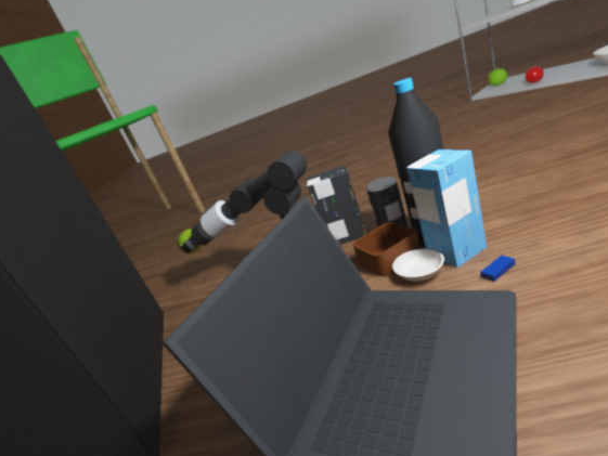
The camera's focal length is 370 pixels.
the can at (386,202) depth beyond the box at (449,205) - 6.8 inches
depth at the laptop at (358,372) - 19.6 inches
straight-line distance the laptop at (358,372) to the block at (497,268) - 11.2 inches
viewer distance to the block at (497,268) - 23.3 inches
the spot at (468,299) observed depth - 21.7 inches
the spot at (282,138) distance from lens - 101.4 inches
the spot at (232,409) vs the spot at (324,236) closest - The spot at (232,409)
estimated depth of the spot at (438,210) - 24.3 inches
